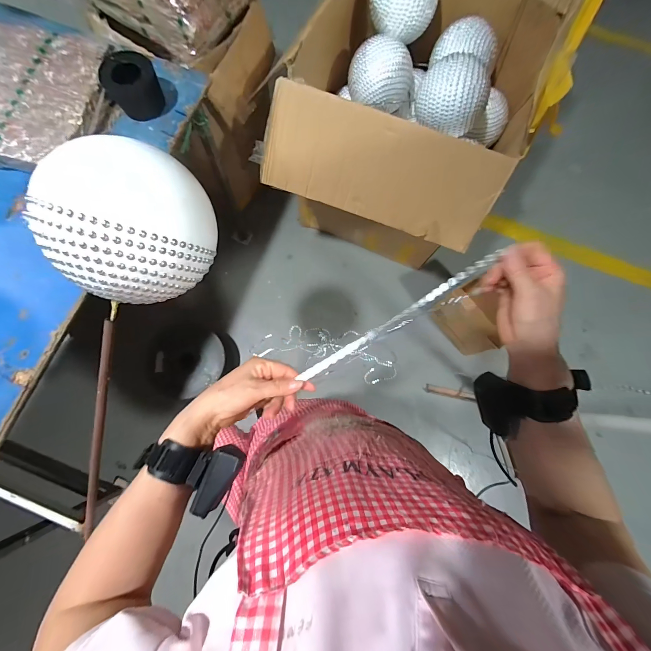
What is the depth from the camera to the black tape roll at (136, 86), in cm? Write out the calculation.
Edge pixels: (117, 51), (145, 121)
Actual span across the line of sight ≈ 17.9 cm
Apparent span = √((145 − 117)² + (121 − 51)²) = 75 px
Focal length ≈ 290 px
Distance from the camera = focal length × actual span / apparent span = 290 × 17.9 / 75 = 69.2 cm
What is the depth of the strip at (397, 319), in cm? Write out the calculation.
Edge pixels: (300, 380), (504, 250)
Actual span across the line of sight ≈ 27.2 cm
Apparent span = √((504 − 300)² + (380 − 250)²) = 242 px
Distance from the camera = focal length × actual span / apparent span = 290 × 27.2 / 242 = 32.6 cm
